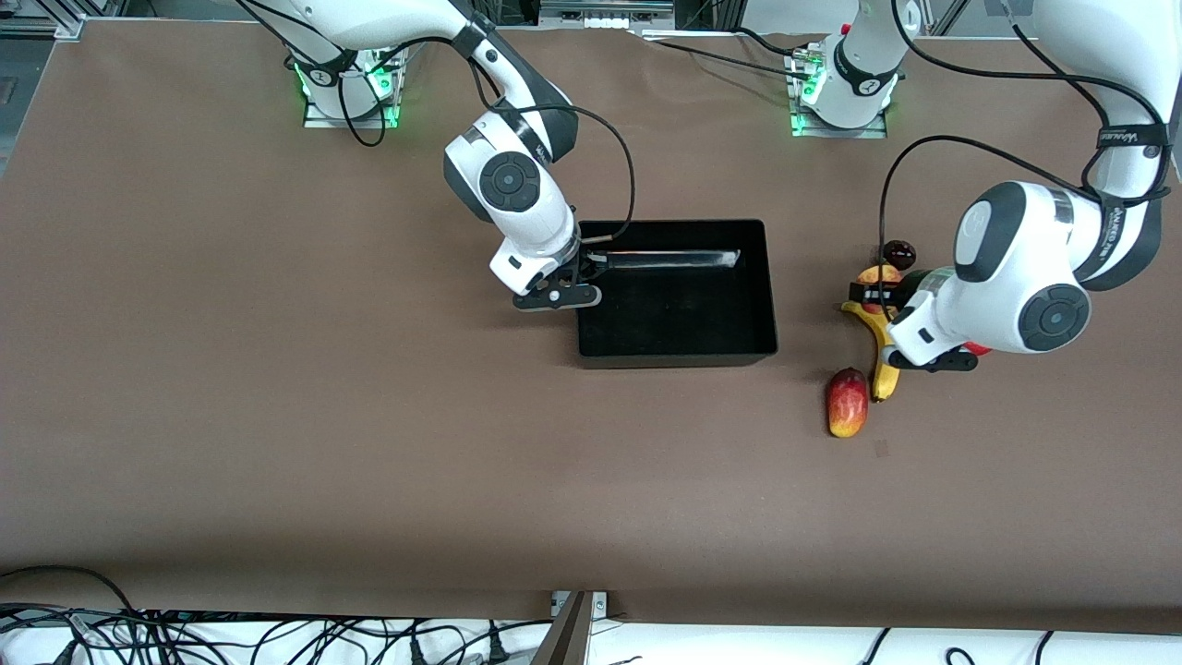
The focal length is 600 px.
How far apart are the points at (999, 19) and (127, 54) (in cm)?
290.5
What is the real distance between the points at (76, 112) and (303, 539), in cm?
104.9
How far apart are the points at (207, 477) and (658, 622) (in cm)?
79.5
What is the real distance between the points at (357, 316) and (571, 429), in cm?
45.2
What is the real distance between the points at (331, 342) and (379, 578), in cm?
42.4
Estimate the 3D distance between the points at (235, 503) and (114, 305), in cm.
46.3
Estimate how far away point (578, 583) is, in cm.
96.8
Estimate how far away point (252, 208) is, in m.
1.199
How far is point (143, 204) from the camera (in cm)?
120.3
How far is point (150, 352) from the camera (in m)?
1.102
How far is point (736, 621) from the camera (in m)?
0.959
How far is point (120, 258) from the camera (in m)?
1.161
